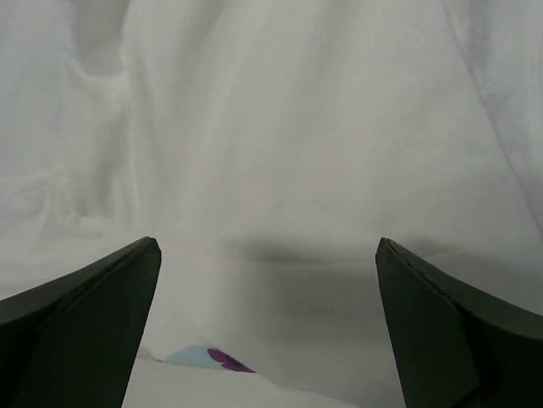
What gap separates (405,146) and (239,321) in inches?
5.09

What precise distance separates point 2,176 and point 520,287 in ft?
1.05

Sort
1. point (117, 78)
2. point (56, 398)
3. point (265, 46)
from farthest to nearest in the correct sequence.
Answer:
point (117, 78) > point (265, 46) > point (56, 398)

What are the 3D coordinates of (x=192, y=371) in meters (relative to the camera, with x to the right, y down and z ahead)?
(-0.048, 0.102, 0.248)

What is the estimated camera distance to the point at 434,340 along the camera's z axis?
0.306ft

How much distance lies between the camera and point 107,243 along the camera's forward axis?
25.7 cm

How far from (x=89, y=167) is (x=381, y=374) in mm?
204

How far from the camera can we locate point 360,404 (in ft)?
0.67

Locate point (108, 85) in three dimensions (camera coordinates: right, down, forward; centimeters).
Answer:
(-9.2, -6.7, 23.1)

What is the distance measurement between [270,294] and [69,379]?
0.13 m

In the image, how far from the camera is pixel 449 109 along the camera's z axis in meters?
0.16

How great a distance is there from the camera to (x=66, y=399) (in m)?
0.09

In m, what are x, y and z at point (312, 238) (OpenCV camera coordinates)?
(0.020, 0.017, 0.197)

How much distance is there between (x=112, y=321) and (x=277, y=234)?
0.348 ft

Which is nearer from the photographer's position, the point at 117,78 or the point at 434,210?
the point at 434,210

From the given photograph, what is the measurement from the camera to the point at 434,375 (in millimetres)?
93

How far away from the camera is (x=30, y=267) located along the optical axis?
29.3 centimetres

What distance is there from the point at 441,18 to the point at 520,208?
82 mm

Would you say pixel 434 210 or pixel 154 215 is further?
pixel 154 215

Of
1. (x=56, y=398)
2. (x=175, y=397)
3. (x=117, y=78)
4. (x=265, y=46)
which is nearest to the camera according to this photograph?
(x=56, y=398)

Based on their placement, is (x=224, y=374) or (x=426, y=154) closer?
(x=426, y=154)

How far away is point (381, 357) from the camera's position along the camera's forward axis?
0.640ft

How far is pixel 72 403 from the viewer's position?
3.59 inches
